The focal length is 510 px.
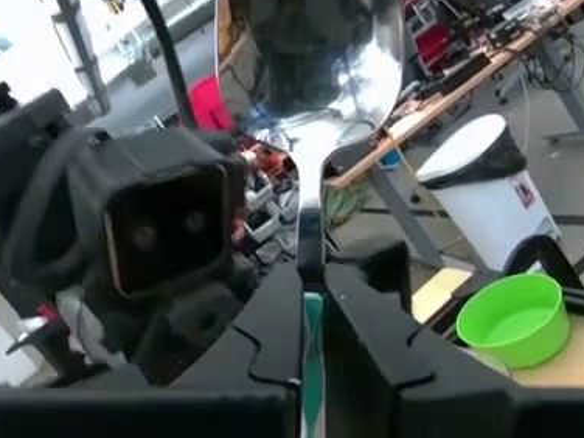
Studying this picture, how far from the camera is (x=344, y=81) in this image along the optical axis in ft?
0.356

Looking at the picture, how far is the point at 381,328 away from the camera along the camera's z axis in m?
0.076

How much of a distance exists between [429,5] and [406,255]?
390.2cm

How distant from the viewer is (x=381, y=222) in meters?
3.720

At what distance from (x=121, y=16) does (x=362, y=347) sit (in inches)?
172.69

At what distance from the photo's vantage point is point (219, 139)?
0.596 ft

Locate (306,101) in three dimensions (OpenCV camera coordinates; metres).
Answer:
(0.003, -0.026, 0.110)

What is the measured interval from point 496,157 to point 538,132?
1479mm

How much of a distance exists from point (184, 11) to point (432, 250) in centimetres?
289.0

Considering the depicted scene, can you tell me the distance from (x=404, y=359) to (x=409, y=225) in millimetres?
2728

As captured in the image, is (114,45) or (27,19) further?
(114,45)

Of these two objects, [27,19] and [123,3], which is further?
[123,3]

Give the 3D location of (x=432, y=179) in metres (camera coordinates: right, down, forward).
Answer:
(0.571, -0.164, 2.095)

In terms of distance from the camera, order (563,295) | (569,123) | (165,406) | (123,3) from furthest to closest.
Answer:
(123,3), (569,123), (563,295), (165,406)

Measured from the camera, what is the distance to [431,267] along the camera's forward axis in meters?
2.760

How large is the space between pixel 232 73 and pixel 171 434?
0.090 metres

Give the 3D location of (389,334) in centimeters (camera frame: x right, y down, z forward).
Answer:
(1.4, 1.6, 7.4)

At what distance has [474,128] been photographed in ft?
7.339

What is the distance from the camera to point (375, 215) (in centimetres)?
394.2

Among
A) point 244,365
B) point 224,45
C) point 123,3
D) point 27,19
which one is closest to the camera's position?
point 244,365

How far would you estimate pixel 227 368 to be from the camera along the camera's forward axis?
6.3 centimetres

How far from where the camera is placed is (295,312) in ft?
0.265

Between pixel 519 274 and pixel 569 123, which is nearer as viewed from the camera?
pixel 519 274
